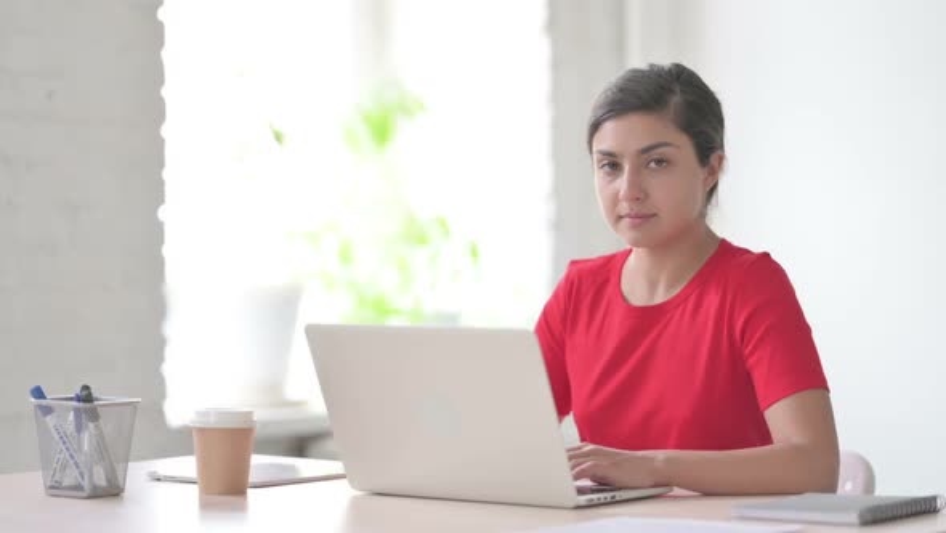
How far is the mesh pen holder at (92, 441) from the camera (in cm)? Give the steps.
Edge pixels: (31, 402), (140, 402)
True span ≈ 11.6 cm
Span in the image = 140 − 31 = 109 px
Focal length ≈ 2060 px
Distance from the camera = focal length × true span / span in the image = 2060 × 11.6 / 109 = 219.2 cm
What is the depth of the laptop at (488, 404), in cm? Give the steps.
Edge pixels: (346, 479), (671, 489)
True span ≈ 33.0 cm
Span in the image = √((671 − 346)² + (489 − 479)²) = 325 px
Distance from the camera = focal length × true span / span in the image = 2060 × 33.0 / 325 = 209.2 cm
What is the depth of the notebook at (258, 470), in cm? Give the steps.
Edge pixels: (148, 470), (344, 470)
True span ≈ 22.8 cm
Span in the image = 344 − 148 = 196 px
Distance from the camera = focal length × true span / span in the image = 2060 × 22.8 / 196 = 239.6 cm
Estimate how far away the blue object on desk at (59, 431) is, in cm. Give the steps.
Edge pixels: (31, 387), (87, 484)
True span ≈ 12.0 cm
Span in the image = √((87 − 31)² + (484 − 387)²) = 112 px
Distance from the camera = focal length × true span / span in the image = 2060 × 12.0 / 112 = 220.7 cm
